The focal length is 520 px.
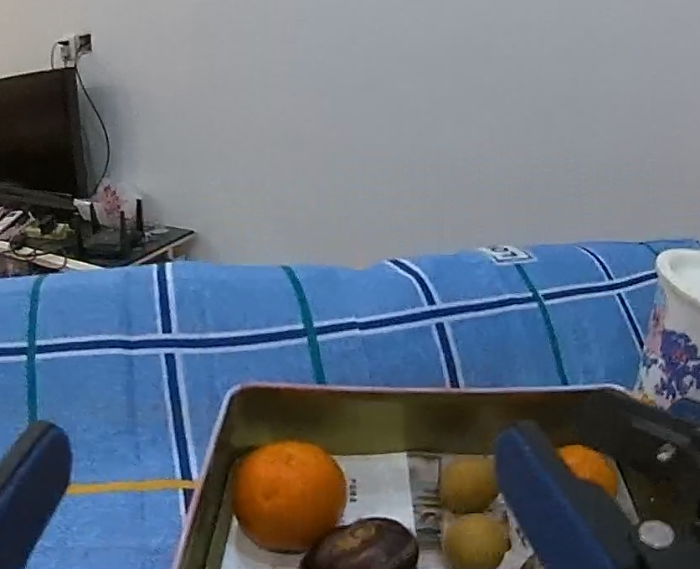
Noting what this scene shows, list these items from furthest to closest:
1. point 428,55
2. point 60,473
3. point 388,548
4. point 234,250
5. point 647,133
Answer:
point 234,250
point 428,55
point 647,133
point 388,548
point 60,473

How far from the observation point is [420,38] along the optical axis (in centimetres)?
110.3

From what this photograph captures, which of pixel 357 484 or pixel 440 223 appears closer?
pixel 357 484

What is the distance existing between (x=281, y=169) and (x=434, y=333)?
1143 millimetres

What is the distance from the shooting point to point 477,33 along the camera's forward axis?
1052 millimetres

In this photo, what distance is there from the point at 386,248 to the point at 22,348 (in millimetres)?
1143

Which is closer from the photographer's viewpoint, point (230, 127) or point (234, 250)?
point (230, 127)

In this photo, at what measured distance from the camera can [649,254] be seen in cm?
38.4

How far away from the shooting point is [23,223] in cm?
146.9

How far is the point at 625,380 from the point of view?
1.027 ft

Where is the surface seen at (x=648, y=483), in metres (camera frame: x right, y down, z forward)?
(0.147, 0.094, 0.204)

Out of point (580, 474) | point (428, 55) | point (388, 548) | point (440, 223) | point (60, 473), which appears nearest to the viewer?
point (60, 473)

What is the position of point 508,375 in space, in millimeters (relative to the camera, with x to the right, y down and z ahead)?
(97, 55, 297)

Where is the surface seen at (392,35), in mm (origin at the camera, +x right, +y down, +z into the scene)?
(115, -592, 1123)

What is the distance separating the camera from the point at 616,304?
34.0 centimetres

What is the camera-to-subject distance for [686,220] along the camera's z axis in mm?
1017

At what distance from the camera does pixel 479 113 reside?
1.12 metres

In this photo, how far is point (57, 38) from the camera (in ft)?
4.80

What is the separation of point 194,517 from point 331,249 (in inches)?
49.41

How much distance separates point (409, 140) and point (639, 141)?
1.840ft

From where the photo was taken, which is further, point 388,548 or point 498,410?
point 498,410

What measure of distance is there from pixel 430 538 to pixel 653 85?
3.705ft

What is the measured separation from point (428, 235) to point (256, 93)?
23.40 inches
